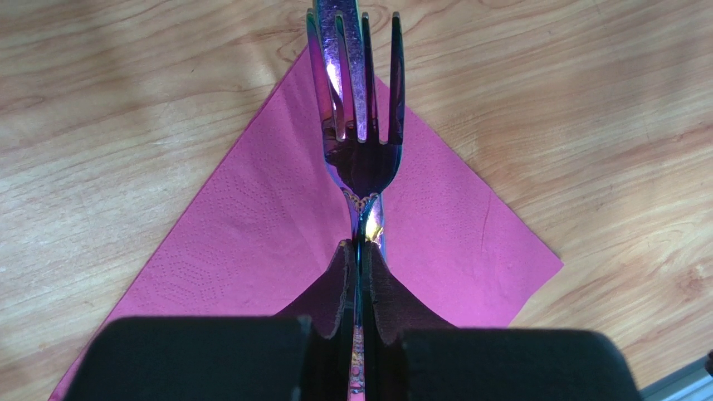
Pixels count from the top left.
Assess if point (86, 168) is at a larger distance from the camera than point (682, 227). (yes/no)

no

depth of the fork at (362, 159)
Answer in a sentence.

It's about 13.7 centimeters away.

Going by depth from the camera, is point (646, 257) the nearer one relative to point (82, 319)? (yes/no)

no

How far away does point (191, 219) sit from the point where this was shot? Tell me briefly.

About 14.9 centimeters.

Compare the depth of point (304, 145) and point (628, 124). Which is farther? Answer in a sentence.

The farther one is point (628, 124).

